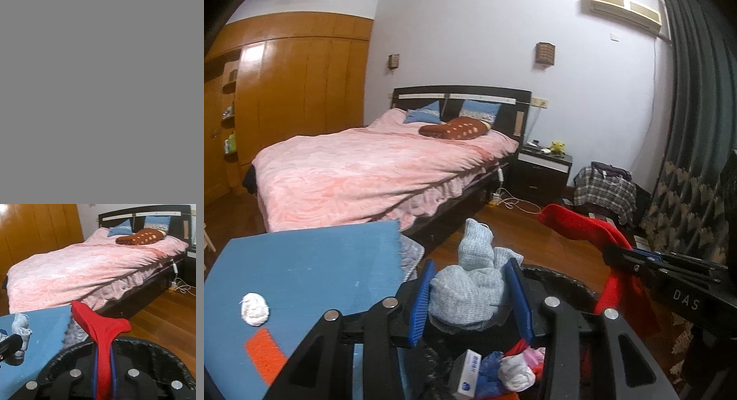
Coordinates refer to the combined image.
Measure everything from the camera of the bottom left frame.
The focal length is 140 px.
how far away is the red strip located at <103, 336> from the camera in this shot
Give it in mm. 124 millimetres from the camera.
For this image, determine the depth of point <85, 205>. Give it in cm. It's roughly 279.2 centimetres from the lens.
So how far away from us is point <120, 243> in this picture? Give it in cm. 155.9 centimetres or so.
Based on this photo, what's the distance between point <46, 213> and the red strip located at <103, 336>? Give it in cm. My estimate is 355.1 centimetres.
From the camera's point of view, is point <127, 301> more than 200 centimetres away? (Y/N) N
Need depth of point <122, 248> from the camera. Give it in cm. It's 131.7 centimetres away.
